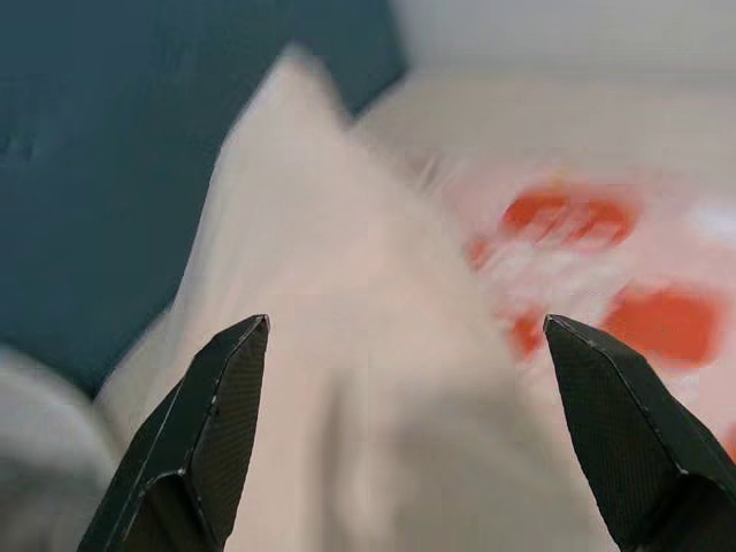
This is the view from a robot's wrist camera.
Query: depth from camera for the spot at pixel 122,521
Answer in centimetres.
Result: 6.1cm
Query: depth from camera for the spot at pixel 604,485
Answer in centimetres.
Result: 8.6cm
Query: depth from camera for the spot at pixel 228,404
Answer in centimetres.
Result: 8.2cm
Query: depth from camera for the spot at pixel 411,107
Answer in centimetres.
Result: 90.5cm
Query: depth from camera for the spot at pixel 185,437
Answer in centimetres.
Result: 7.1cm
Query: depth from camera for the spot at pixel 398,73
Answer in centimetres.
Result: 93.7cm
